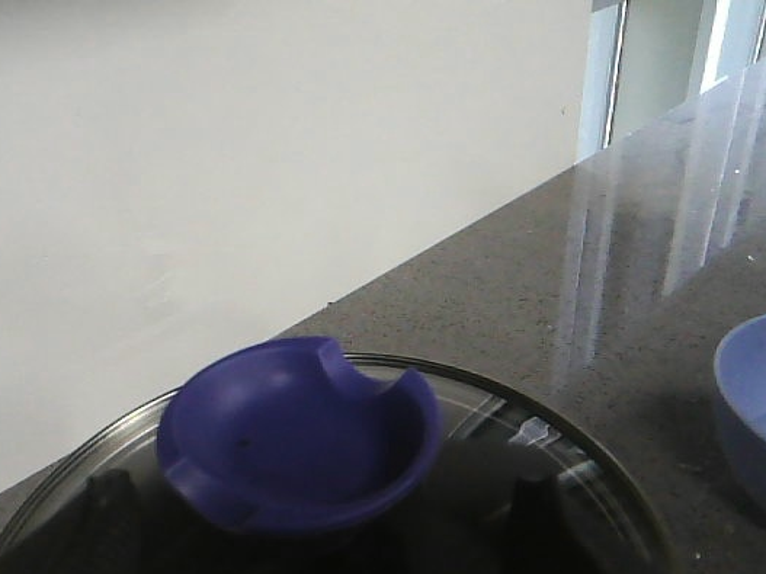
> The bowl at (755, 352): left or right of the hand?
right
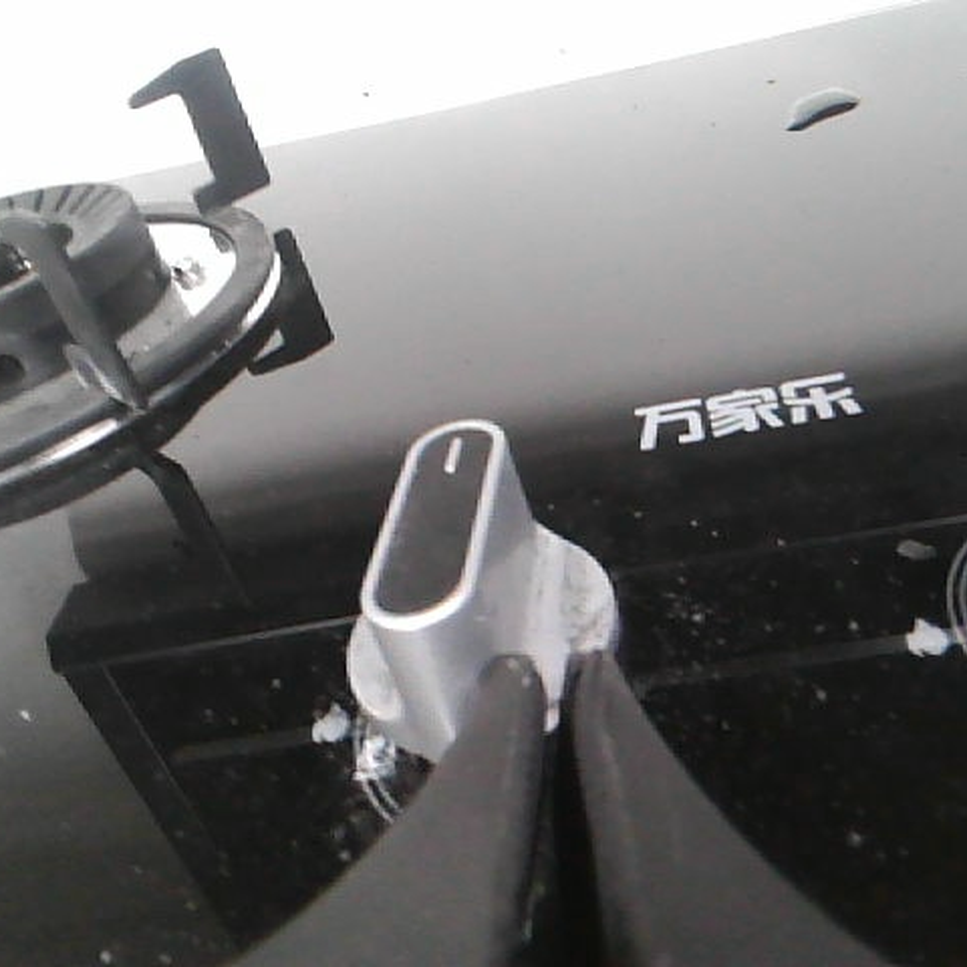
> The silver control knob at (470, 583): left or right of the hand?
left
